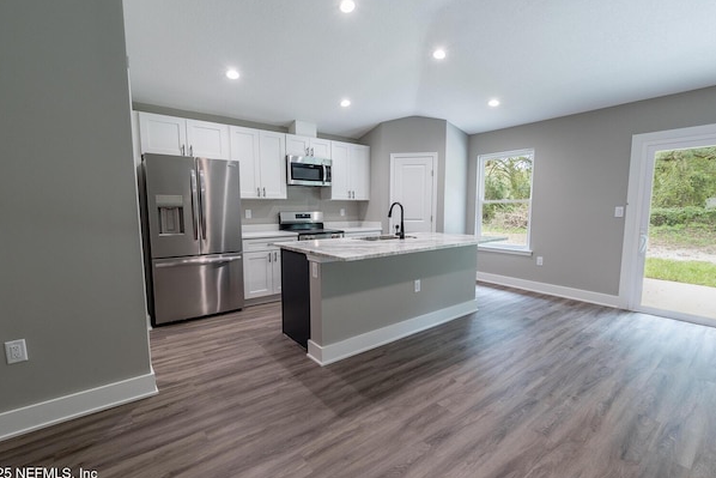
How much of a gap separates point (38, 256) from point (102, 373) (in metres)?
0.77

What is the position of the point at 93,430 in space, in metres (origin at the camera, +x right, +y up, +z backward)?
(-1.46, -1.06, -1.68)

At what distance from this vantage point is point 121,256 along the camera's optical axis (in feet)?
6.18

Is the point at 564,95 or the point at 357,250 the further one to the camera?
the point at 564,95

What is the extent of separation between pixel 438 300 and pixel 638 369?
5.27ft

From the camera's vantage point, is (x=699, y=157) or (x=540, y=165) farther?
(x=540, y=165)

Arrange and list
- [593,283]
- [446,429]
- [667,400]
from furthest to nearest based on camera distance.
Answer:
[593,283]
[667,400]
[446,429]

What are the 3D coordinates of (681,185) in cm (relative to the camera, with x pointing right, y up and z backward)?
(353, 59, -349)

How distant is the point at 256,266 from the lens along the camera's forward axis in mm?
3903

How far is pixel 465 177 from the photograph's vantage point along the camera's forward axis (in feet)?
17.6

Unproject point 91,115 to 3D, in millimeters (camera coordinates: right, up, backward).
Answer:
(-1528, 705, -1747)

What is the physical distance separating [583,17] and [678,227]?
259 centimetres

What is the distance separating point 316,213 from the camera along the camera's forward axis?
5.01 metres

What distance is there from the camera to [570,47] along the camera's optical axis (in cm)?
288

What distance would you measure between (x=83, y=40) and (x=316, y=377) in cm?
251

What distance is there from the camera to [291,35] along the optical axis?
279 centimetres

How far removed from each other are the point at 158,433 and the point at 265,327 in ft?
5.05

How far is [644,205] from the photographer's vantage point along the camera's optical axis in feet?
12.2

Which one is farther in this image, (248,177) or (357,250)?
(248,177)

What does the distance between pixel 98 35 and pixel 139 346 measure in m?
1.87

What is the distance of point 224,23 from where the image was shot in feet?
8.42

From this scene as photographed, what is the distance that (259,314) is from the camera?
3.61 metres

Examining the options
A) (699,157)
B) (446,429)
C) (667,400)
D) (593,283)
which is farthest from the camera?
(593,283)
